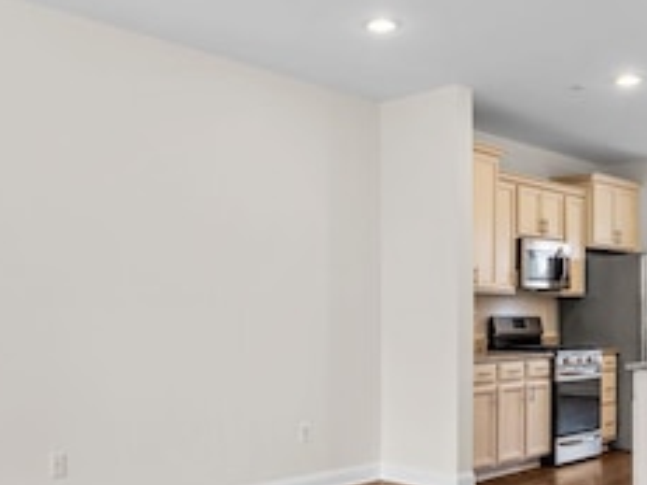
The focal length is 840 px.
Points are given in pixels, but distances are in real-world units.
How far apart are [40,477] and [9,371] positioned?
0.58m

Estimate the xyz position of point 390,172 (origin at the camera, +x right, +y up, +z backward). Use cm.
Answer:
(49, 49, -616)

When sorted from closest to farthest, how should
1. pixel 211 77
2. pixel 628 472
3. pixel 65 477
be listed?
pixel 65 477 < pixel 211 77 < pixel 628 472

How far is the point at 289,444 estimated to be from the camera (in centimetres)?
541

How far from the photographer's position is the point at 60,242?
443 cm

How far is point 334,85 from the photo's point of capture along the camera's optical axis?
585cm

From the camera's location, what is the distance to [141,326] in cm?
473

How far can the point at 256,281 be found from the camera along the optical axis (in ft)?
17.5

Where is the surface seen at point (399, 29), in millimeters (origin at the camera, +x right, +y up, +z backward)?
(418, 1150, -4744)

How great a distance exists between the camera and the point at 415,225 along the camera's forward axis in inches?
234

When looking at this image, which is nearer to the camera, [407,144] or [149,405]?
[149,405]

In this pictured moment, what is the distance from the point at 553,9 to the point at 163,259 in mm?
2502

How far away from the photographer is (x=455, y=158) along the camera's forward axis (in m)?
5.80

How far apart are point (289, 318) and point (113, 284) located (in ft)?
4.26

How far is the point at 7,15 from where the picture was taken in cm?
435

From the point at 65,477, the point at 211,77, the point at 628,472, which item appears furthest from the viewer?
the point at 628,472

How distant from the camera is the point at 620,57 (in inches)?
204

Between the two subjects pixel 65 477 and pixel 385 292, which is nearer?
pixel 65 477

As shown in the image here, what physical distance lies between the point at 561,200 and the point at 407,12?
10.8 ft

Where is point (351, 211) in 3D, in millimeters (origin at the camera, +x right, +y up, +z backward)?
(200, 198, -5968)

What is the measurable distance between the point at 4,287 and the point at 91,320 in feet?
1.65

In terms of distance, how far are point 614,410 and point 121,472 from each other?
4.65 m

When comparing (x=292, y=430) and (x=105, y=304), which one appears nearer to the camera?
(x=105, y=304)
